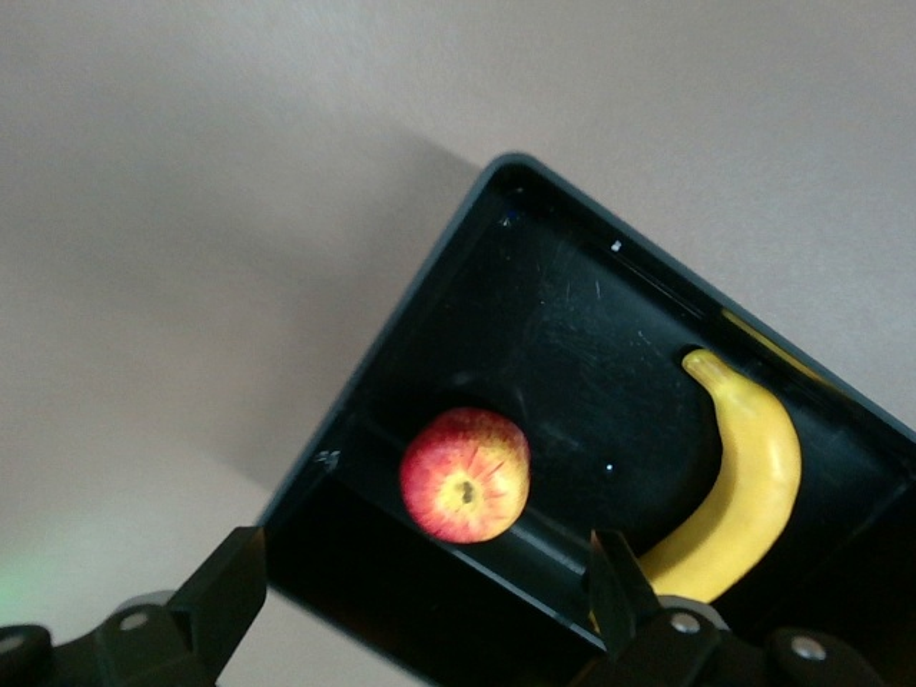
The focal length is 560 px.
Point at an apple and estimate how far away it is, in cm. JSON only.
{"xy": [465, 465], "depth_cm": 28.7}
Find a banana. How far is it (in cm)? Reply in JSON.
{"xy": [720, 543], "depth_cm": 31.3}
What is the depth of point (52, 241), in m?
0.35
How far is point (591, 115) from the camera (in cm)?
30.0
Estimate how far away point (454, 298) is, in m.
0.33
